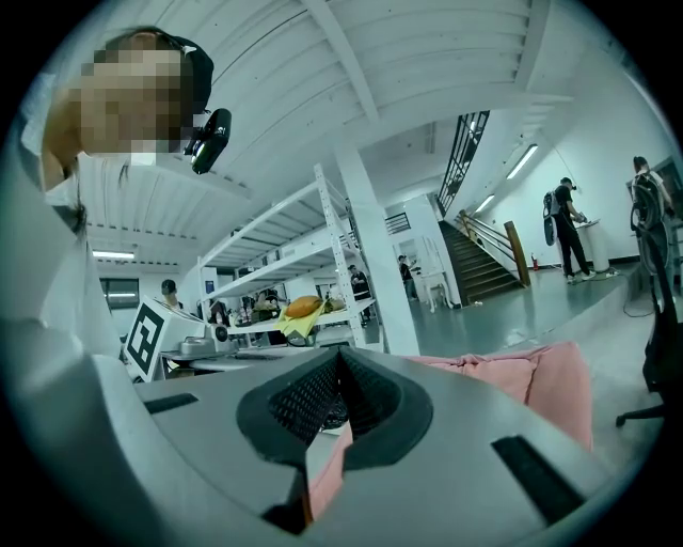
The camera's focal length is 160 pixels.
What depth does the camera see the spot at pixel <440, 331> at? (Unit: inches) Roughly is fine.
74
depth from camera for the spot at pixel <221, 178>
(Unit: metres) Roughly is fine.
1.59
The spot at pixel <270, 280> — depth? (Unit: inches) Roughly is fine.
57
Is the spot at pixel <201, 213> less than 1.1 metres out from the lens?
No
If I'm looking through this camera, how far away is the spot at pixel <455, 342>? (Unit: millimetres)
1471
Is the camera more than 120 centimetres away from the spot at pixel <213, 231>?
Yes
